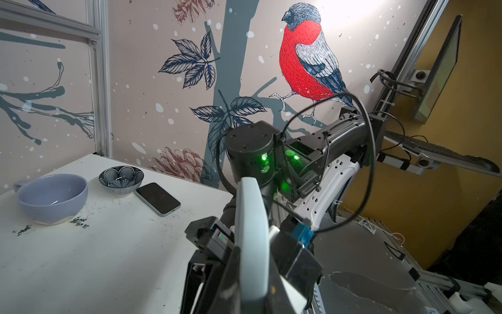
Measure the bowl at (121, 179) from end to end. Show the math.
Real size ≈ 11.3 cm
Edge pixels: (107, 190), (135, 167)
Size in pixels = √((135 − 107)² + (190 − 167)²) = 36 px
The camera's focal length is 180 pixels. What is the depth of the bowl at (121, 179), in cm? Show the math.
Depth = focal length × real size / size in pixels = 180 × 11.3 / 36 = 56.5 cm
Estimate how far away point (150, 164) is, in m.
0.781
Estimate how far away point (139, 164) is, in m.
0.786
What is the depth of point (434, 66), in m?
0.432
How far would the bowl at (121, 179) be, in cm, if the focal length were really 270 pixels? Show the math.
Depth = focal length × real size / size in pixels = 270 × 11.3 / 36 = 84.8 cm
